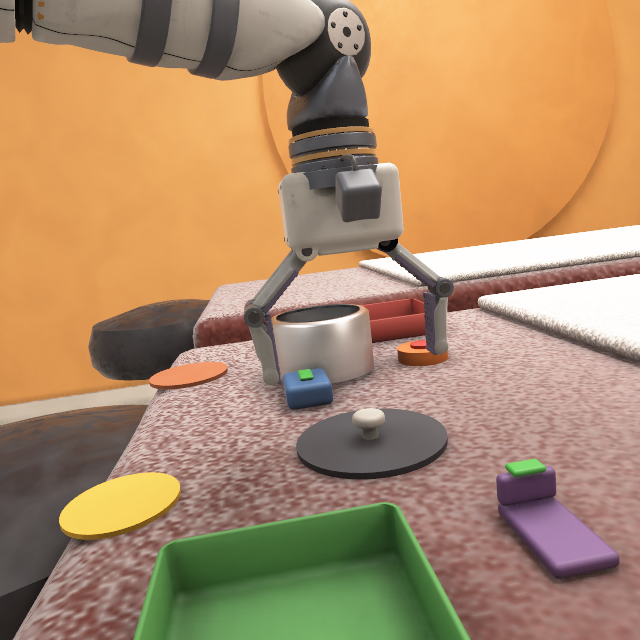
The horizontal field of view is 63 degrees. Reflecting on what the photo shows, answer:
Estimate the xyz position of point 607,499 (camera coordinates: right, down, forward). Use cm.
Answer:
(16.8, 10.5, 30.3)

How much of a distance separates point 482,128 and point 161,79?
175.2cm

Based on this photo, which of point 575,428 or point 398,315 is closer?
point 575,428

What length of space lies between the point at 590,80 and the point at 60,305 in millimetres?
3206

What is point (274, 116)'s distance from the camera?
274.6cm

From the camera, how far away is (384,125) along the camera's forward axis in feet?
9.280

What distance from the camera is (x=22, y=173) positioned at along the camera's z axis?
268.4 cm

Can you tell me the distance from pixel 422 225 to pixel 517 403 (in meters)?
2.597

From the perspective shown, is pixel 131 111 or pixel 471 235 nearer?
pixel 131 111

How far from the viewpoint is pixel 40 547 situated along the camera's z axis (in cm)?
36.5

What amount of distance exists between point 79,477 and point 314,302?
2.572 feet

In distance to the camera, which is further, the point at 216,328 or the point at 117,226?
the point at 117,226

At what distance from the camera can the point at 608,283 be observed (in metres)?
0.857

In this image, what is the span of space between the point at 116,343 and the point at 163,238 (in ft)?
5.436

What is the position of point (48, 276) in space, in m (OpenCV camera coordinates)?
(-1.458, -0.234, 2.787)

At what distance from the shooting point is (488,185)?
9.715ft

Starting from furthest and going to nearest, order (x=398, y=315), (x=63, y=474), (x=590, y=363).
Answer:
(x=398, y=315) > (x=590, y=363) > (x=63, y=474)

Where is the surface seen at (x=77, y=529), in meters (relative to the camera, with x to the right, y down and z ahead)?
(-0.155, 0.134, 0.333)

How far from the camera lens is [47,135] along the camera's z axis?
8.758ft

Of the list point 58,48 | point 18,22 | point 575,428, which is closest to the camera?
point 18,22

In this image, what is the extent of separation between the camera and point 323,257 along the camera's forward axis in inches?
116.65

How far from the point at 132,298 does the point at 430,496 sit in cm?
277.5

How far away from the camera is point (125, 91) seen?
2.682m
